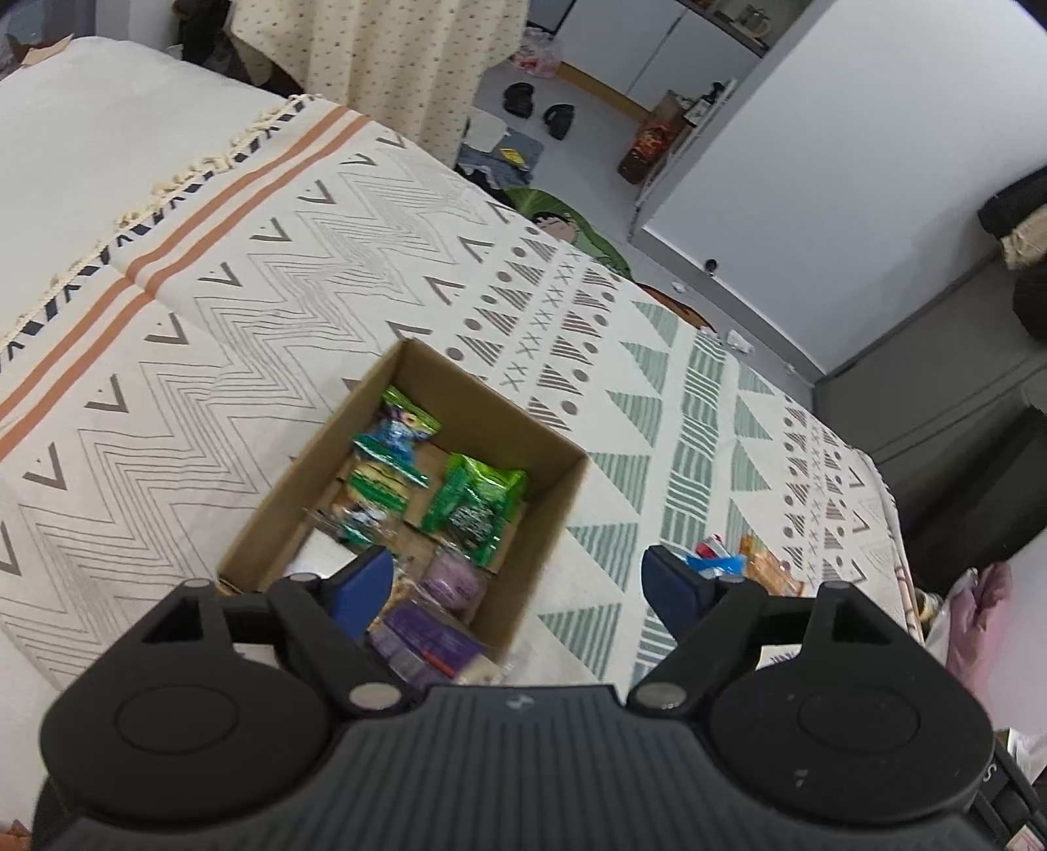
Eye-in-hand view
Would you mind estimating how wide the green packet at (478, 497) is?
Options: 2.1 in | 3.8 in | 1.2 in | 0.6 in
2.1 in
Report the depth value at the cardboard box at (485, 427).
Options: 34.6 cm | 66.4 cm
34.6 cm
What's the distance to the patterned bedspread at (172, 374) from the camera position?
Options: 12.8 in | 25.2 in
12.8 in
